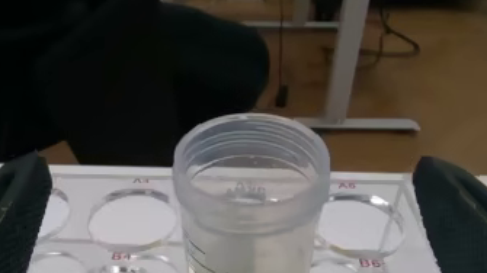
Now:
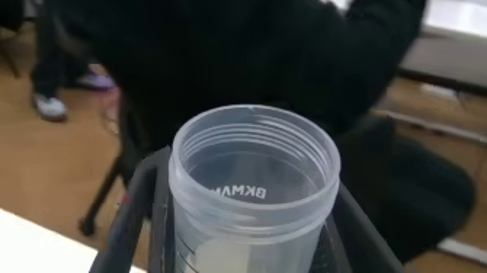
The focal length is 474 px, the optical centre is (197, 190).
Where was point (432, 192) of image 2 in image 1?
[222, 54]
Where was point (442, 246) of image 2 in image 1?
hidden
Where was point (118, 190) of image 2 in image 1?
out of view
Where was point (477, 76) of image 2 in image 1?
out of view
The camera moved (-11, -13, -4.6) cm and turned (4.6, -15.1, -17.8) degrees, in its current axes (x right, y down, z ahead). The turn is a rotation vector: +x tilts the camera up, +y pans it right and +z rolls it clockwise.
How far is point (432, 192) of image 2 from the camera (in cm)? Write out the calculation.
In image 1: (222, 54)
Lens distortion: small
With the camera's turn undone = (222, 54) rotated by (-4.6, 15.1, 17.8) degrees = (386, 121)
Shift in y = 121 - 192 = -71 px
Pixels from centre = 121 - 190 = -69 px
Depth = (focal length * move down - pixels from centre * move ahead) / shift = (474 * (-13) - (-69) * (-4.6)) / (-71) = (-6162 - 317.4) / (-71) = -6479.4 / (-71) = 91.3 cm
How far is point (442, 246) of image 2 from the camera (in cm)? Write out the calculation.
In image 1: hidden, so can't triangulate
Depth: about 153.6 cm
